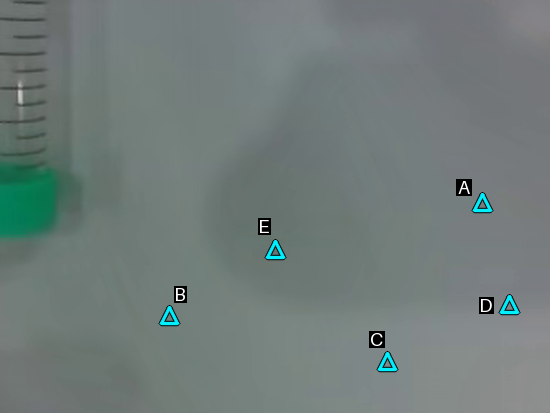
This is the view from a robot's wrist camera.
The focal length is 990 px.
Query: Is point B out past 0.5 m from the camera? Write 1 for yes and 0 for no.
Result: 0
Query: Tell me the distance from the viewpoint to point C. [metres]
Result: About 0.208 m.
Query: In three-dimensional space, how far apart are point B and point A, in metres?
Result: They're about 0.069 m apart.
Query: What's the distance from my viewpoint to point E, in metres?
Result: About 0.206 m from the camera.
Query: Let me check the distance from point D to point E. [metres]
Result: The distance is about 0.048 m.
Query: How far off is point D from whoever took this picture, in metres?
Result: It's roughly 0.202 m from the lens.
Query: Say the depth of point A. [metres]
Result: It's roughly 0.198 m from the lens.
